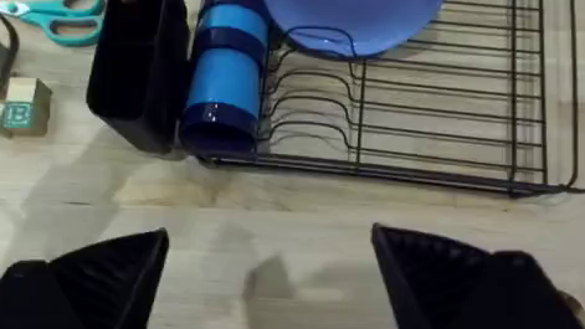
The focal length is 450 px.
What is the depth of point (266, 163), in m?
0.491
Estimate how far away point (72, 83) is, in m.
0.533
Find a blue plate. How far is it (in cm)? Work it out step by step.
Position in the image: (359, 4)
Opposite edges: (273, 18), (431, 18)
Size in pixels = 431 - 273 = 158 px
True size ≈ 15.9 cm
Depth = focal length * true size / size in pixels = 450 * 15.9 / 158 = 45.3 cm
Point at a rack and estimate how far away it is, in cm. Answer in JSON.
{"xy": [445, 116], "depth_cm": 50.6}
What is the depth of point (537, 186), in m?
0.390
